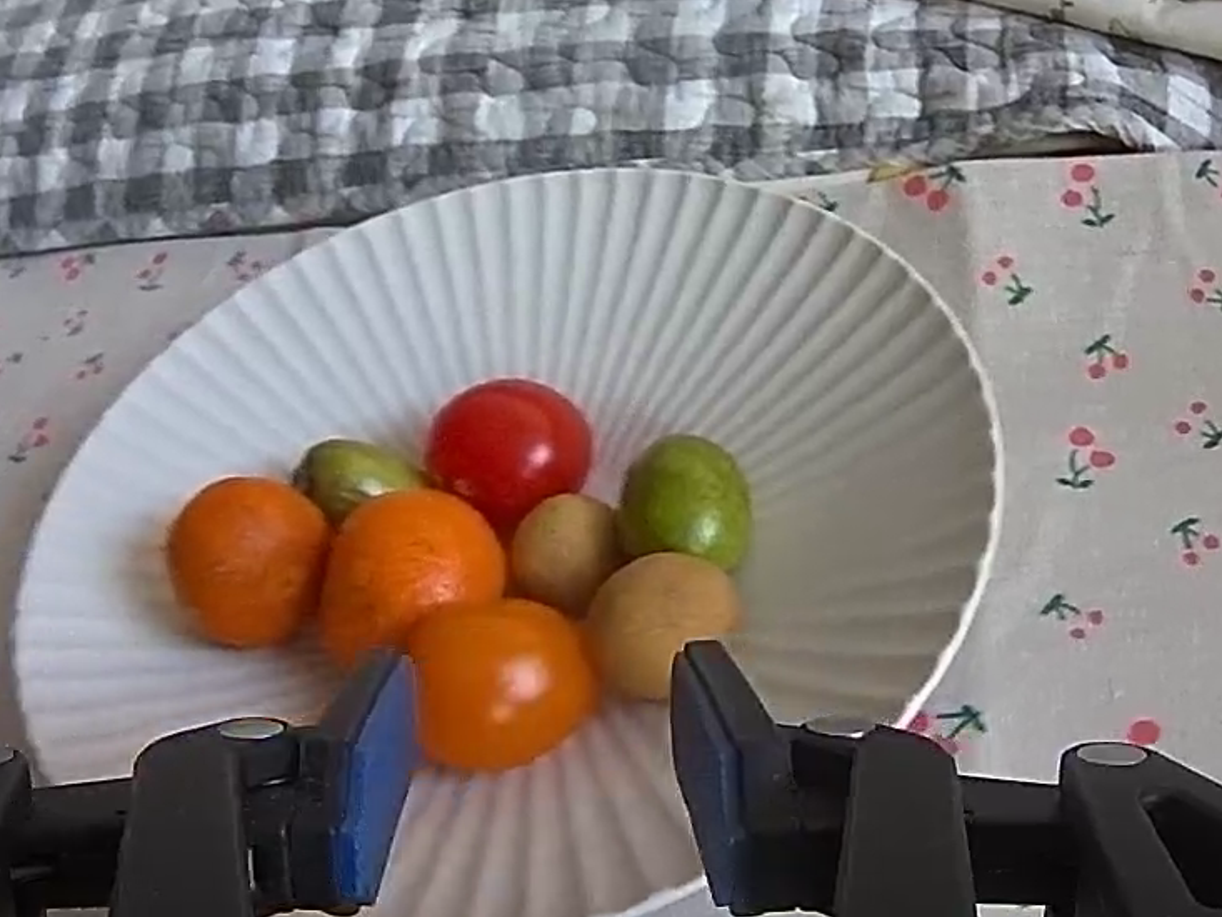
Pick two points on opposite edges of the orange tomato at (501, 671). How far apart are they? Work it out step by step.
Actual span: about 3.1 cm
Endpoints: (492, 603), (514, 765)
Apparent span = sqrt((514 - 492)^2 + (765 - 603)^2) = 163 px
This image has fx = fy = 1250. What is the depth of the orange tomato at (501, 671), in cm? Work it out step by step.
Depth = focal length * actual span / apparent span = 1250 * 3.1 / 163 = 23.8 cm
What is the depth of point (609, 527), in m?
0.262
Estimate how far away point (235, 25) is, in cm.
44.9
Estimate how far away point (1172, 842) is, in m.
0.077
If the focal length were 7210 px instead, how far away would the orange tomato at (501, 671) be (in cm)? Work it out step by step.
Depth = focal length * actual span / apparent span = 7210 * 3.1 / 163 = 137.1 cm
